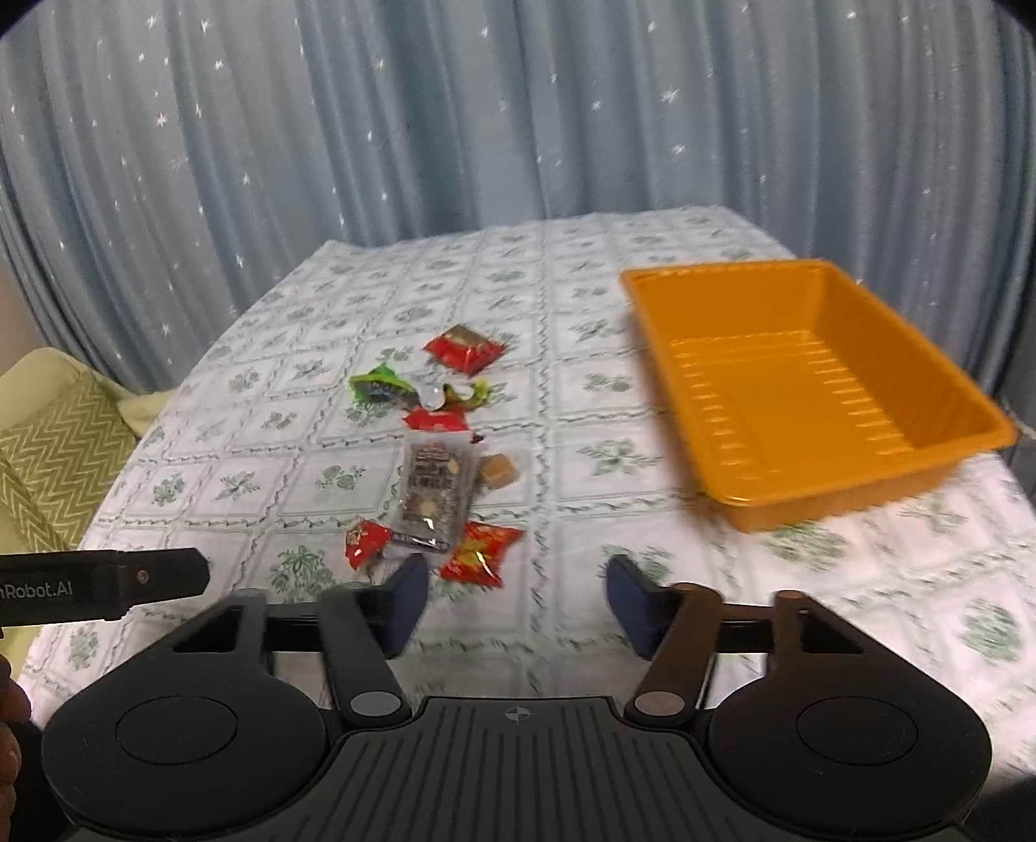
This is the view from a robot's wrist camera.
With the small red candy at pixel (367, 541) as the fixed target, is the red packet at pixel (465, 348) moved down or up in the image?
down
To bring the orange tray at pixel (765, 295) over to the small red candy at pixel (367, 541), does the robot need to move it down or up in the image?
down
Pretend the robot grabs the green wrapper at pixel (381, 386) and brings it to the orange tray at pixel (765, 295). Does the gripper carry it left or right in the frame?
right
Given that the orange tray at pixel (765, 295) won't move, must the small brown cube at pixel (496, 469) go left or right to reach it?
right
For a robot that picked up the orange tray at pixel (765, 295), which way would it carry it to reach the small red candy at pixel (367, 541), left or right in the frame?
left
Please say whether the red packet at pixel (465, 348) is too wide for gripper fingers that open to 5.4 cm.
nope
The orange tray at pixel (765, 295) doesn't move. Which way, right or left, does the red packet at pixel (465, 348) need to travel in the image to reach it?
right
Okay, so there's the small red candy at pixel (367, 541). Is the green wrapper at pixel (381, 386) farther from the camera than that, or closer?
farther
